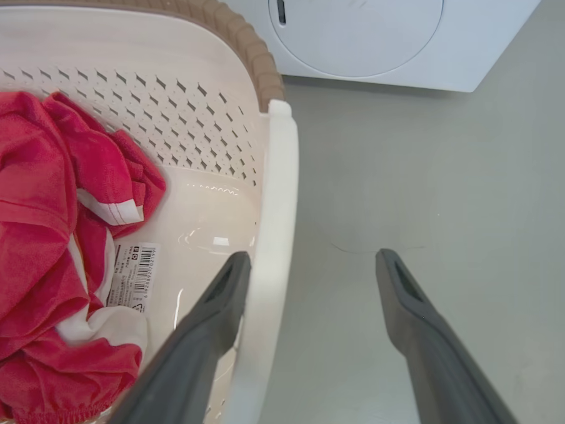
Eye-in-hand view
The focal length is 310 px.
* **depth at the spot at <477, 147>:** 24 centimetres
* **the white washing machine at <358, 25> z distance from camera:** 18 centimetres
* **farther target (the spot at <43, 189>, the barcode label at <132, 272>):** the barcode label at <132, 272>
* **which farther the spot at <155, 206> or the spot at <14, 164>:** the spot at <155, 206>
